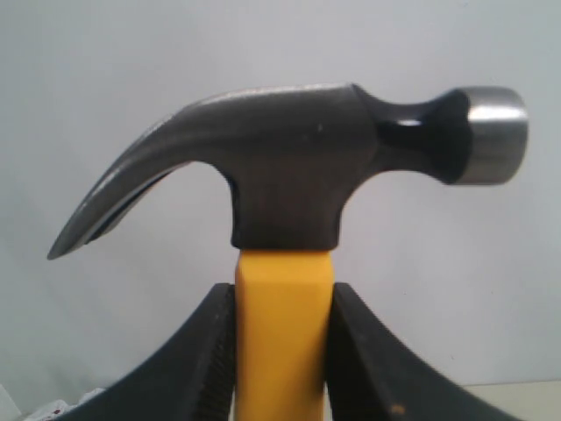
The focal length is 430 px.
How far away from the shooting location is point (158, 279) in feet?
1.965

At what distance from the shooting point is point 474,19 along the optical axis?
0.399m

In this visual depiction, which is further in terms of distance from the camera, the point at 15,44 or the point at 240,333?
the point at 15,44

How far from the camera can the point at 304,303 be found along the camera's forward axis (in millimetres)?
100

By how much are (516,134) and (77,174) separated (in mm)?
598

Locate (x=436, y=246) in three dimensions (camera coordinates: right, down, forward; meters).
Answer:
(0.176, 0.060, 0.488)

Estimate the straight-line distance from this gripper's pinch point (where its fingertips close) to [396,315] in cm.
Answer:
45.2

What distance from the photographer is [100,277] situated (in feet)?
2.078

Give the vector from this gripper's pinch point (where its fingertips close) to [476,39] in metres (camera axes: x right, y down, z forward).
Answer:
(0.180, -0.175, 0.282)

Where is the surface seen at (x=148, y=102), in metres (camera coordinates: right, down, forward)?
(-0.158, -0.110, 0.523)

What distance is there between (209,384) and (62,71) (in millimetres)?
570

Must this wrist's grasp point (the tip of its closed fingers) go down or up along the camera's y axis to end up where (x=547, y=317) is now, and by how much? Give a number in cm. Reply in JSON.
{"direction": "down", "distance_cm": 10.0}

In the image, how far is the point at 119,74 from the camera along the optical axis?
0.524m

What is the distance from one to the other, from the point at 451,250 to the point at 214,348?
1.476ft

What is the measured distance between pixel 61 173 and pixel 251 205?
1.908ft

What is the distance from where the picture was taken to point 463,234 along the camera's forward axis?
0.471 metres

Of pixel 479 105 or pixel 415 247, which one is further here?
pixel 415 247

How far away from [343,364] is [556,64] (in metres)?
0.399

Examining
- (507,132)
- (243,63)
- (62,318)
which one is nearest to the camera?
(507,132)

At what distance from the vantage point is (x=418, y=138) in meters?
0.094

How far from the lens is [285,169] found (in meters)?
0.095

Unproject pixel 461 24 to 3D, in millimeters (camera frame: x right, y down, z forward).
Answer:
(168, -156, 403)

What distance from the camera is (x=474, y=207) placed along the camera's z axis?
455mm

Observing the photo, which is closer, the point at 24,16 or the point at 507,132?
the point at 507,132

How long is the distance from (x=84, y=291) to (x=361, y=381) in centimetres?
66.4

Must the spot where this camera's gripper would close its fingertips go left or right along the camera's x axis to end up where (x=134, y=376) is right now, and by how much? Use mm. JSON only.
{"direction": "left", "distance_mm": 25}

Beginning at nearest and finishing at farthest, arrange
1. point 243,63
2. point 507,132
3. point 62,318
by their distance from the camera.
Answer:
point 507,132 < point 243,63 < point 62,318
